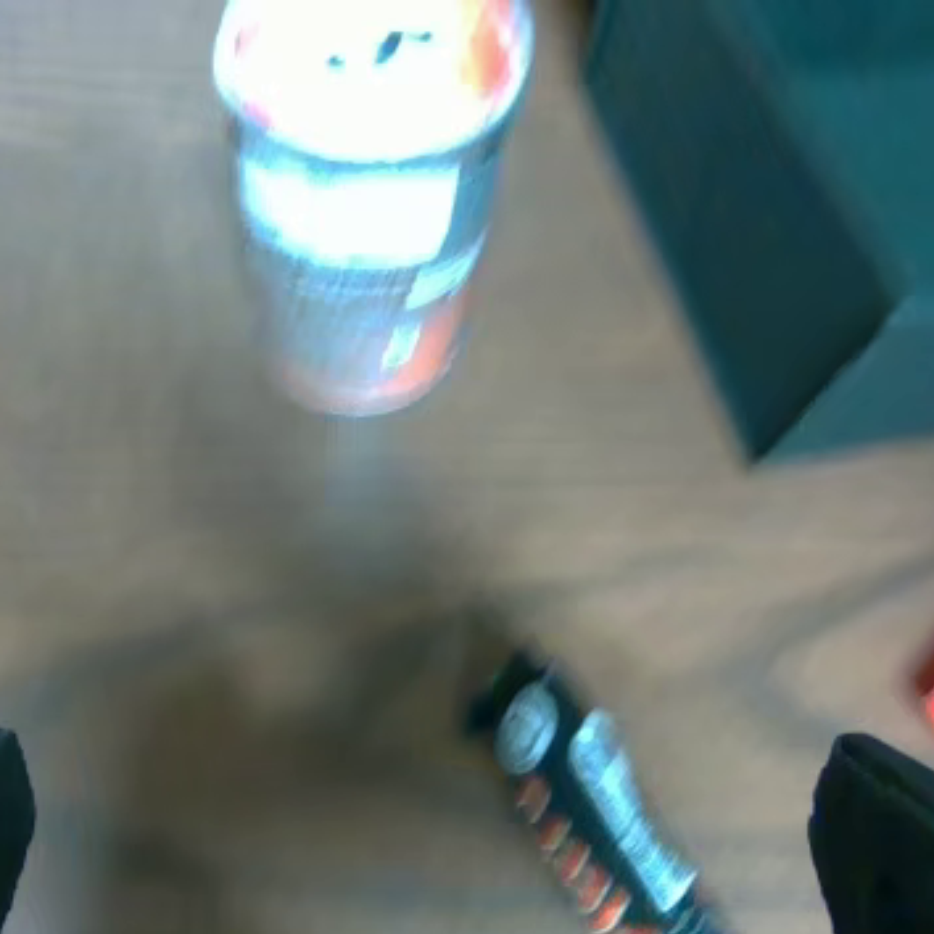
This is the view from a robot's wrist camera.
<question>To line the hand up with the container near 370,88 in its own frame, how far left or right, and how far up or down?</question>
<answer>left by 9 mm; up by 66 mm</answer>
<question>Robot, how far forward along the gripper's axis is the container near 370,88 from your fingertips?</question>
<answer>about 138 mm</answer>
